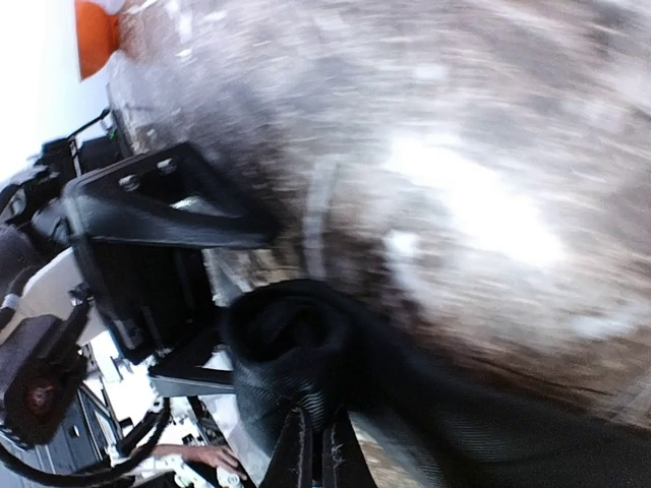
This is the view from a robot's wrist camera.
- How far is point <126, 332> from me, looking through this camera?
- approx. 162 mm
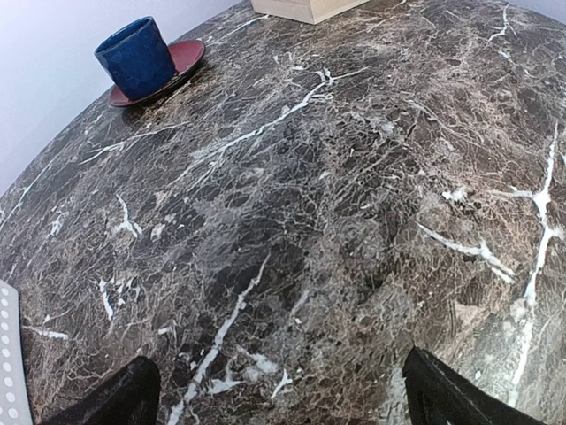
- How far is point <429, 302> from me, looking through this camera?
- approx. 149 mm
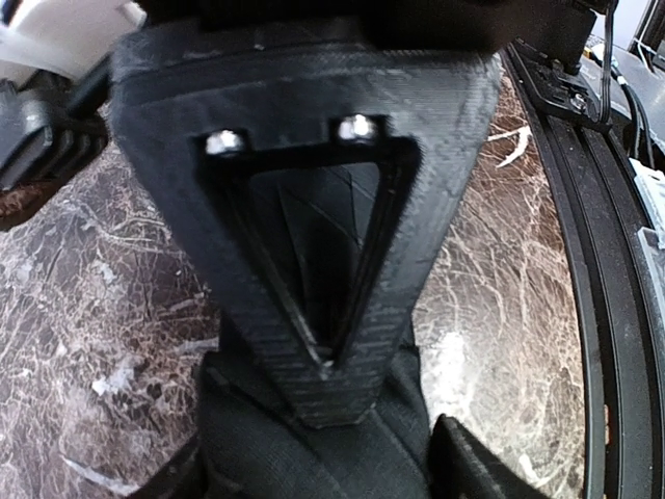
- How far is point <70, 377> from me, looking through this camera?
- approx. 103 mm
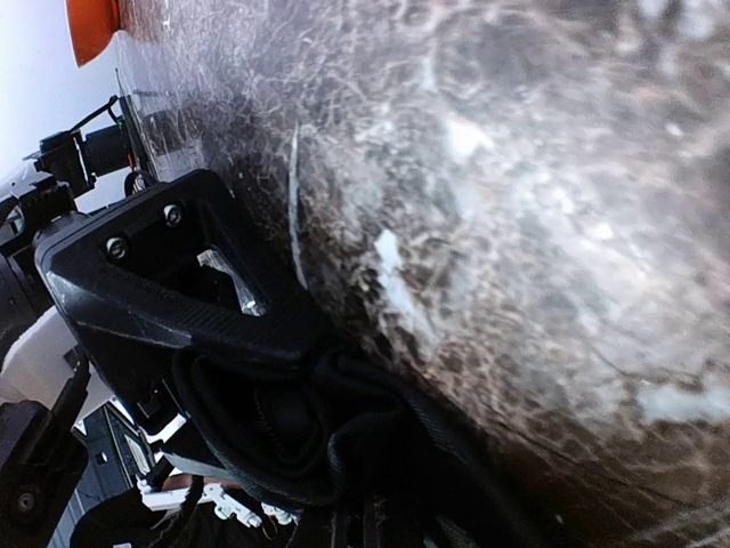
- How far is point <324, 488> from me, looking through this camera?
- approx. 67 mm
